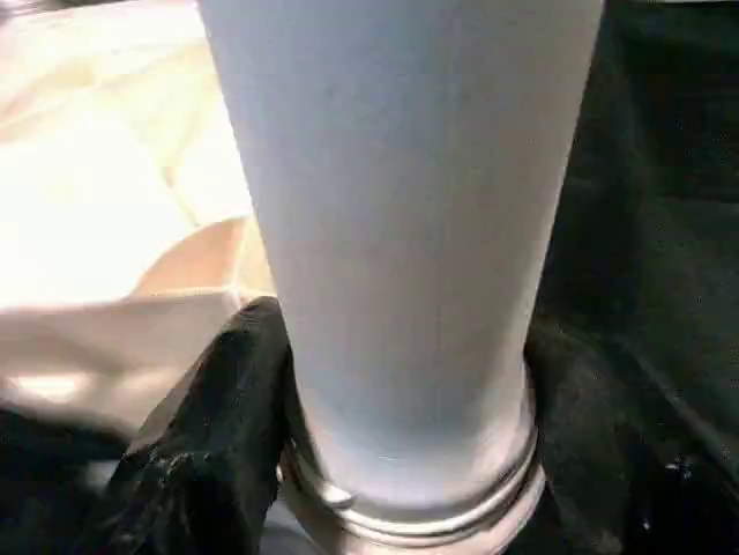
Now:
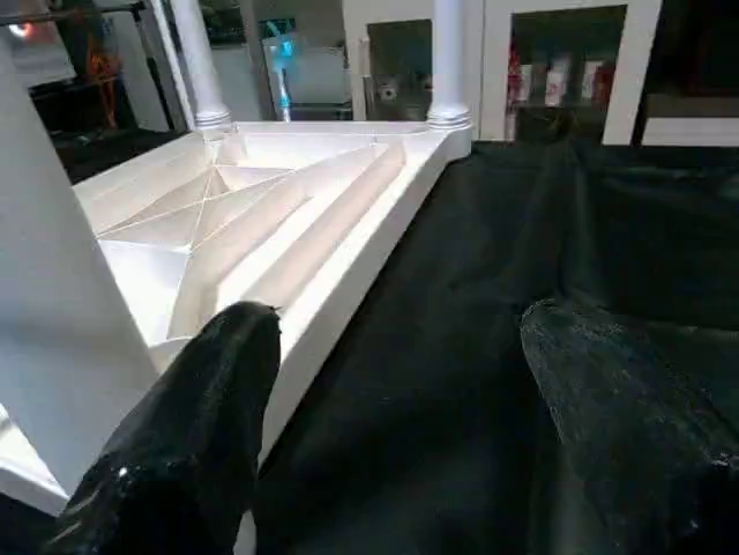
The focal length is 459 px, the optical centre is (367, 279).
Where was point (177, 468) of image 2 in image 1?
on the gripper
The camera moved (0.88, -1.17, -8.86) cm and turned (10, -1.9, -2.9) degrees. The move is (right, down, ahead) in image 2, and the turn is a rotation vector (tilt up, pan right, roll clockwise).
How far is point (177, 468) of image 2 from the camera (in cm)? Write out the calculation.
Match in image 1: it moves with the camera, so can't triangulate
Estimated depth ~ 5.5 cm
